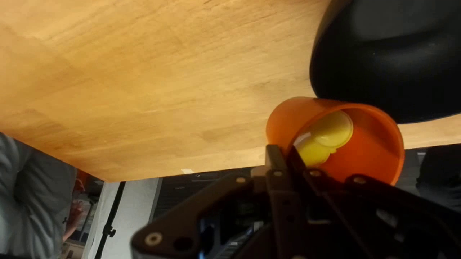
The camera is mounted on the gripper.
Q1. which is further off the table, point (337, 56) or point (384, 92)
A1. Point (384, 92)

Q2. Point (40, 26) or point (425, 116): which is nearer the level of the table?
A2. Point (40, 26)

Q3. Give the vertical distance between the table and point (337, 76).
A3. Approximately 3 cm

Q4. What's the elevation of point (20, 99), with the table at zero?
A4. Approximately 0 cm

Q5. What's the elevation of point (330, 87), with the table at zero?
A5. Approximately 4 cm

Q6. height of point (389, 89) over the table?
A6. Approximately 4 cm

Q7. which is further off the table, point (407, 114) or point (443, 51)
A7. Point (407, 114)

